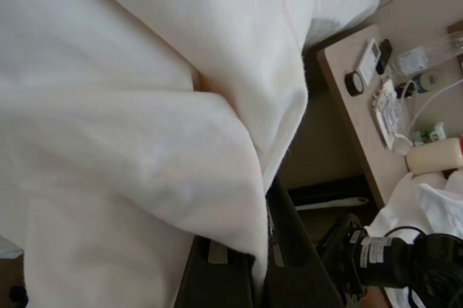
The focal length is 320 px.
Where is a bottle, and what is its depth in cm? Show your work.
Pixel: (444, 153)
Opposite edges: (442, 139), (450, 169)
Span in the image = sqrt((450 - 442)^2 + (169 - 139)^2) = 31 px
True span ≈ 7.8 cm
Distance from the camera = focal length * true span / span in the image = 320 * 7.8 / 31 = 80.5 cm
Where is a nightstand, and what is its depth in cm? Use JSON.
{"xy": [356, 123], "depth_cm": 70.4}
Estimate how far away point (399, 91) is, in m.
0.926
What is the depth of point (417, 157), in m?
0.854
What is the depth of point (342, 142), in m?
0.806
